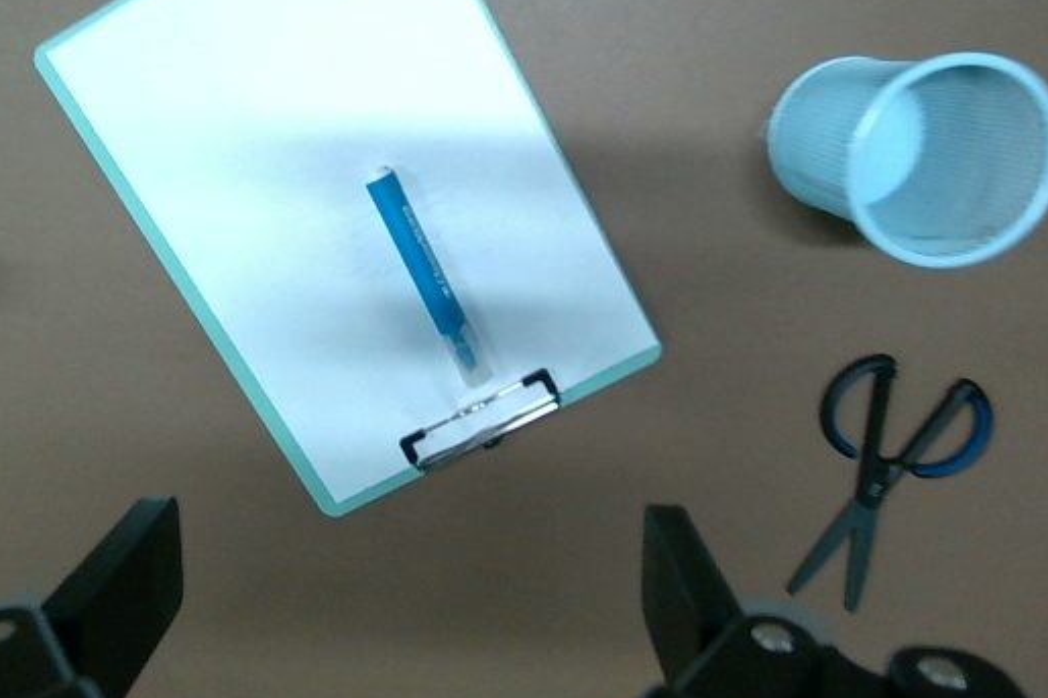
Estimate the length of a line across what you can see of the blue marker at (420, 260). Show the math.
Actual size ≈ 13.0 cm
Edges: (378, 175), (480, 382)
Size in the image = √((480 - 378)² + (382 - 175)²) = 231 px
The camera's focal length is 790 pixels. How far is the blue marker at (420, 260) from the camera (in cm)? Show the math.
Distance from the camera = focal length × actual size / size in the image = 790 × 13.0 / 231 = 44.5 cm
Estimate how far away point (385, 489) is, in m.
0.464
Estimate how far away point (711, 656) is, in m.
0.103
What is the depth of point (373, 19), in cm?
40.6
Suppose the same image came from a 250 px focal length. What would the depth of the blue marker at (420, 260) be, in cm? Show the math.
Distance from the camera = focal length × actual size / size in the image = 250 × 13.0 / 231 = 14.1 cm
